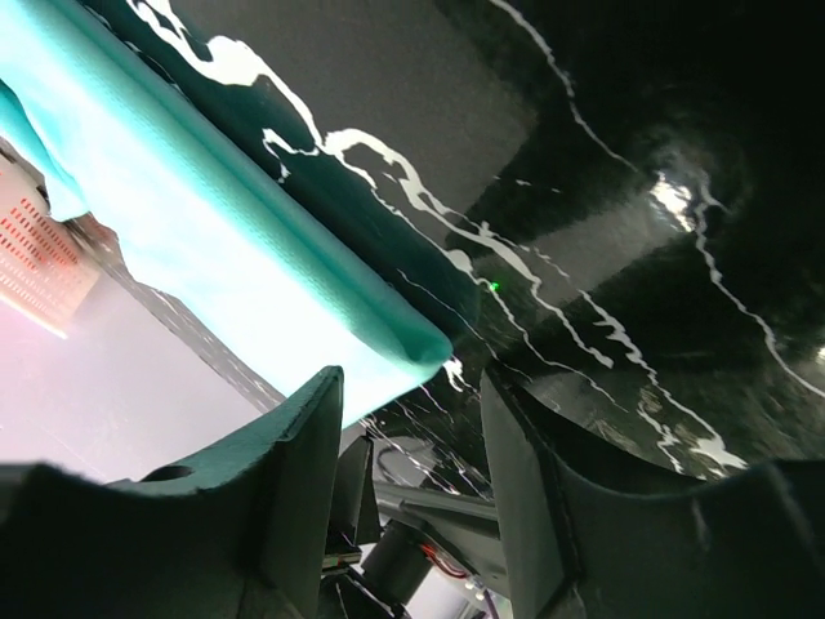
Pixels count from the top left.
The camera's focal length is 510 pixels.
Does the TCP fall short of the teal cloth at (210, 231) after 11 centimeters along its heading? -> No.
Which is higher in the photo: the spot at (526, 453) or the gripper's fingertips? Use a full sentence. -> In the photo, the gripper's fingertips appear higher than the spot at (526, 453).
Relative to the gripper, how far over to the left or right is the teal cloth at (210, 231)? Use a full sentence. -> The side offset from the fingertips to the teal cloth at (210, 231) works out to 7.1 centimeters left.
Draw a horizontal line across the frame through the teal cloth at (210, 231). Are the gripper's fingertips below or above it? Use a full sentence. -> The gripper's fingertips appear below the teal cloth at (210, 231) in the frame.
